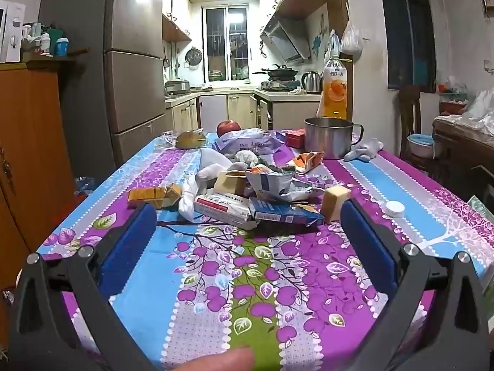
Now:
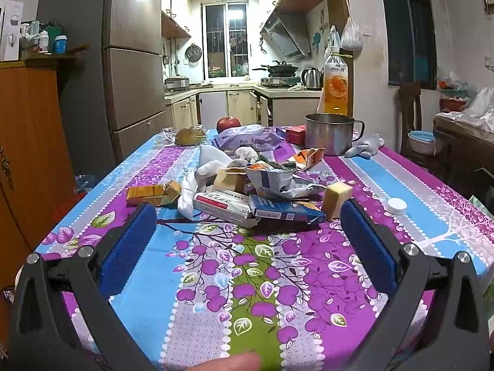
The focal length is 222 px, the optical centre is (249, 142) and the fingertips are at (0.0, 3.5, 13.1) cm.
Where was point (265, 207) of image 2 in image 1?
[265, 209]
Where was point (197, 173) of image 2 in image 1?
[198, 175]
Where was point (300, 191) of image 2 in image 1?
[299, 194]
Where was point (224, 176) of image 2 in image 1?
[224, 179]
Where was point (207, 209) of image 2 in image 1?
[207, 212]
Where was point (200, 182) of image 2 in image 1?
[201, 185]
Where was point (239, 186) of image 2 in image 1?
[239, 189]
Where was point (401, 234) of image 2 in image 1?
[399, 236]
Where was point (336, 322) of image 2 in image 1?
[334, 322]
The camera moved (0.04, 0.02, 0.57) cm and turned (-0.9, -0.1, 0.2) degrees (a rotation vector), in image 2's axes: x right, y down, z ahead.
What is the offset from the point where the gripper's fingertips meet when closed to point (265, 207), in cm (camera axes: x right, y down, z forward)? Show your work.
In image 1: (265, 209)
Lens distortion: small
With the camera's turn undone = (265, 209) rotated by (0.9, 0.1, -0.2) degrees = (266, 205)
Shift in y = 205 − 207 = -2 px, too small to triangulate
Depth ≈ 27.6 cm
Right of the camera ≈ 2.0 cm
Down from the camera ≈ 8.3 cm
From the fingertips = (right, down, depth) − fingertips = (2.0, 8.3, 27.6) − (0.0, 3.5, 13.1) = (2.0, 4.8, 14.5) cm
Between the fingers? no
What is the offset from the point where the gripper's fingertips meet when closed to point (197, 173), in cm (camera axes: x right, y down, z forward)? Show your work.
In image 1: (198, 175)
Lens distortion: small
With the camera's turn undone = (198, 175) rotated by (0.9, 0.1, -0.2) degrees = (199, 172)
Shift in x = 199 − 197 = 2 px, too small to triangulate
Depth ≈ 35.6 cm
Right of the camera ≈ -8.6 cm
Down from the camera ≈ 5.1 cm
From the fingertips = (right, down, depth) − fingertips = (-8.6, 5.1, 35.6) − (0.0, 3.5, 13.1) = (-8.6, 1.6, 22.5) cm
Between the fingers? no
